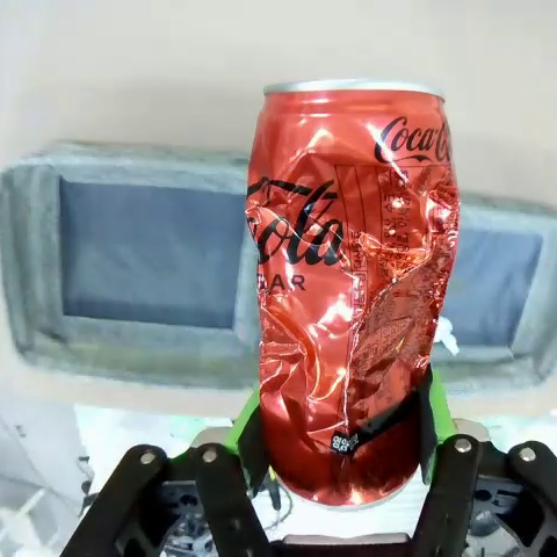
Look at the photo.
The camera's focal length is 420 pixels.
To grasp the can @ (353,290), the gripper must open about 5.0 centimeters.
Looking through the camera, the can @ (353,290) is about 10.1 centimeters away.
